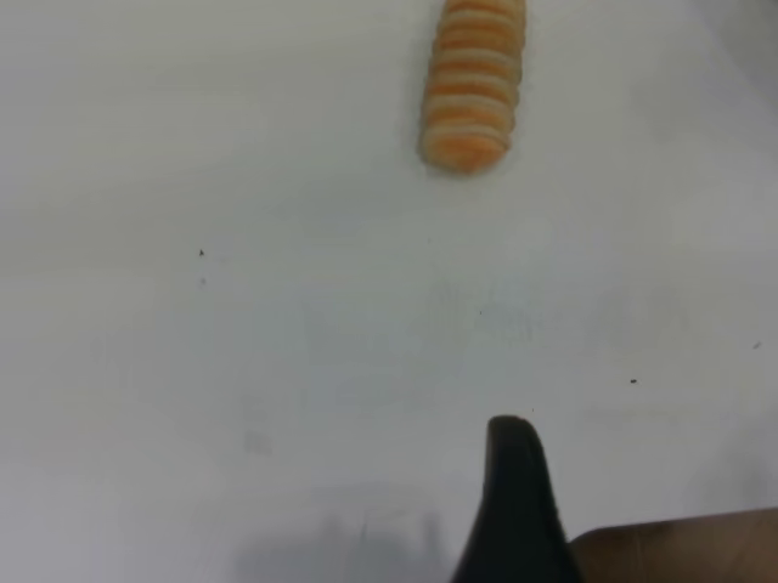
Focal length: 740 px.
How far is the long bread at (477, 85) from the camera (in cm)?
50.7
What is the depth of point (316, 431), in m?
0.478
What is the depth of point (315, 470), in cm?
47.1
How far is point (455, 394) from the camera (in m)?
0.485
